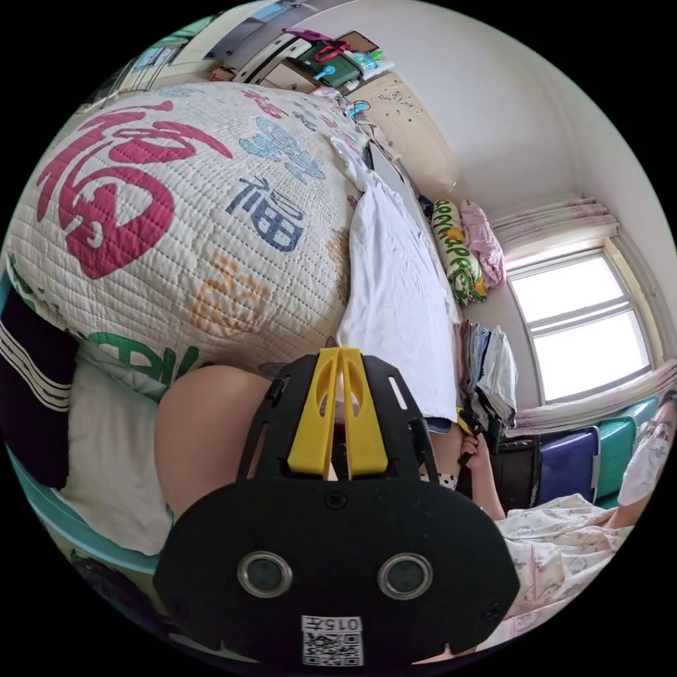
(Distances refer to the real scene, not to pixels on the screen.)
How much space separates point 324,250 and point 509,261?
3253 millimetres

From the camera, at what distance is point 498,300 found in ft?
6.734

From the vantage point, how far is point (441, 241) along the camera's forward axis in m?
1.975

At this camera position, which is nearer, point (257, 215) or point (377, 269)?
point (257, 215)

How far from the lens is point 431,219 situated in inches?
85.38

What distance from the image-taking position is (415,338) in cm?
49.1

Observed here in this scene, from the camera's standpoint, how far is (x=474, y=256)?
1.775 metres

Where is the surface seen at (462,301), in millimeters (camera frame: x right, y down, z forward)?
(1565, -567, 2225)

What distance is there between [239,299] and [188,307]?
62mm

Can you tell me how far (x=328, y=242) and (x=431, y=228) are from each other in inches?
99.99

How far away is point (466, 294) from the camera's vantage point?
6.938ft

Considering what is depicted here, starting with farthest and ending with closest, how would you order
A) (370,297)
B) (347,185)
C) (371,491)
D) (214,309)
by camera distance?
(347,185)
(370,297)
(214,309)
(371,491)

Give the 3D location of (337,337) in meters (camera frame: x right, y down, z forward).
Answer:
(-0.005, -0.012, 0.285)

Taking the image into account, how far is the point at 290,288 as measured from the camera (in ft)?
0.797

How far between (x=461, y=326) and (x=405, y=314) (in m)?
1.039

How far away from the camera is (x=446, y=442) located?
774mm

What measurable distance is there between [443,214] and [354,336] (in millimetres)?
2806

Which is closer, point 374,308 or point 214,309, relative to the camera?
point 214,309

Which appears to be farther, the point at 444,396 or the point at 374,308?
the point at 444,396

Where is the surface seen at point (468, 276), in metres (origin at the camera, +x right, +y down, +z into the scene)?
(1.433, -0.780, 1.875)

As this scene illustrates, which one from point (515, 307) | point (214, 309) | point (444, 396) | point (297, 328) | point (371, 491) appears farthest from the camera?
point (515, 307)

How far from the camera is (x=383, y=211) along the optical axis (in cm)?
57.1

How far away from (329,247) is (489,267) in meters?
2.412
